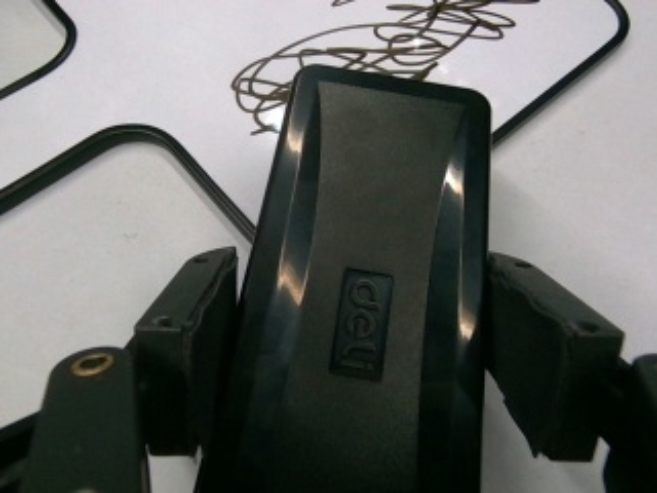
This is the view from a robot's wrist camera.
Has point (345,356) got more than 3 cm of space between it and the camera? -> Yes
Would you say point (255,81) or point (423,259) is farther from the camera? Answer in a sentence. -> In terms of distance to the camera, between point (255,81) and point (423,259) the larger belongs to point (255,81).
Check if point (288,422) is closer to camera than point (13,243). -> Yes
Please give distance of point (288,422) from point (378,153). [centimeters] Answer in a sentence. -> Measured in 3D, the distance from point (288,422) to point (378,153) is 5.3 cm.
From where this photo was taken, how far away is point (263,21)? [centimeters] Tell me briefly. -> Point (263,21) appears at a camera distance of 16.5 cm.
What's the as-the-crow-flies distance from point (255,81) to point (263,21)? [centimeters] Tell me briefly. -> Between point (255,81) and point (263,21), the distance is 3.0 cm.
How far off is point (378,153) from whoever took this picture? [centimeters] Tell me briefly. -> The camera is separated from point (378,153) by 9.0 cm.
